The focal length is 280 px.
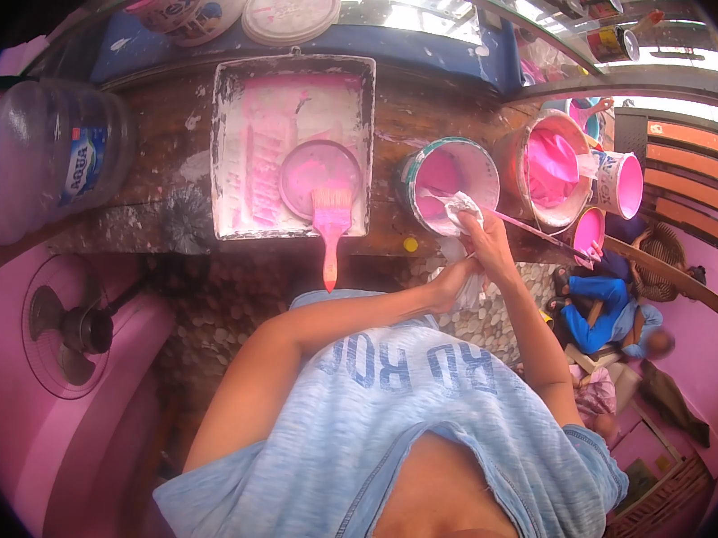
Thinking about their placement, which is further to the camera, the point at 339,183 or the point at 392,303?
the point at 339,183

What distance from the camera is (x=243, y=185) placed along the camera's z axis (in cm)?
46.6

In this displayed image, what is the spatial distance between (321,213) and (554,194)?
48.2 centimetres

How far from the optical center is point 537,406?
0.18 meters

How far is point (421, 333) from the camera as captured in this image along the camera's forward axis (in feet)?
1.01

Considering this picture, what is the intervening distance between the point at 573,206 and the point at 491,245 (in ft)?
1.11

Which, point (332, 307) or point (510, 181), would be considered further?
point (510, 181)

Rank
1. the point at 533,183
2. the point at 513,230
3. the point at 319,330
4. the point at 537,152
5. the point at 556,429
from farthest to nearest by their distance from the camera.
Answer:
the point at 513,230, the point at 533,183, the point at 537,152, the point at 319,330, the point at 556,429

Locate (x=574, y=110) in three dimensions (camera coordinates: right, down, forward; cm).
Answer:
(52.0, -38.7, 42.9)

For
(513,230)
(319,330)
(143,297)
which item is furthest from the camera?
(143,297)

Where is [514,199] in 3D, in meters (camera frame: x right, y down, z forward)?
(0.381, -0.172, 0.585)

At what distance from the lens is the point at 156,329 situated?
1.08 meters

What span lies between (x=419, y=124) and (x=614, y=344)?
81.37 inches

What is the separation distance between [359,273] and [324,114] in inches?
36.69

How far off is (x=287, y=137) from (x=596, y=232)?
75.5cm

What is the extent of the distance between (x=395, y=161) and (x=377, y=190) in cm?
7.1

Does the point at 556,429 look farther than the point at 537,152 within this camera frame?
No

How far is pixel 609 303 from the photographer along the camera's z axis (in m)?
1.26

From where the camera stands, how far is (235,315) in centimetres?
138.8

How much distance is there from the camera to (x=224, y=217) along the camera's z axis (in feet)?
1.53

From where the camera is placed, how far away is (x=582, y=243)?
1.648ft

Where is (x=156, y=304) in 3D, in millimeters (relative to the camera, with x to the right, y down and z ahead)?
(-1049, 182, 1140)

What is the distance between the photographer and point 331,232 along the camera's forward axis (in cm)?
47.7
